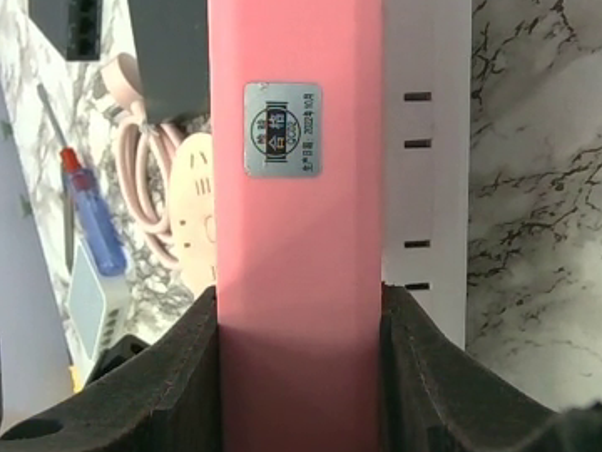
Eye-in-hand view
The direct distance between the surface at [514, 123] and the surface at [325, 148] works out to twelve centimetres.
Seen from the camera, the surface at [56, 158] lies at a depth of sixty-five centimetres.
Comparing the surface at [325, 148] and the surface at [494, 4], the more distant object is the surface at [494, 4].
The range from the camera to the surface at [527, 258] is twenty-two centimetres.
